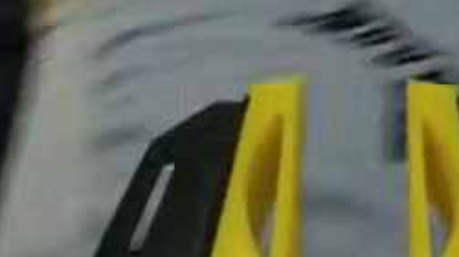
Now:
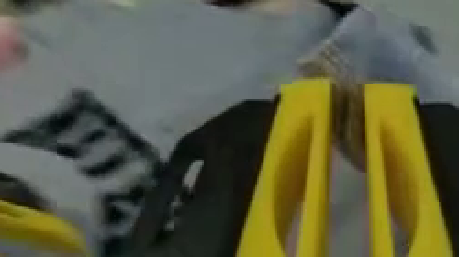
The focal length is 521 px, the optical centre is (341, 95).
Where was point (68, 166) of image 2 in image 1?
[339, 51]
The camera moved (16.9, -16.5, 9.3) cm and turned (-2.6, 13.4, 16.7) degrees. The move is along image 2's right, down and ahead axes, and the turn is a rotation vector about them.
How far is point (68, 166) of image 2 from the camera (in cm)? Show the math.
Same point in image 1: (339, 51)
Lens distortion: too large to triangulate
Depth ≈ 64.9 cm
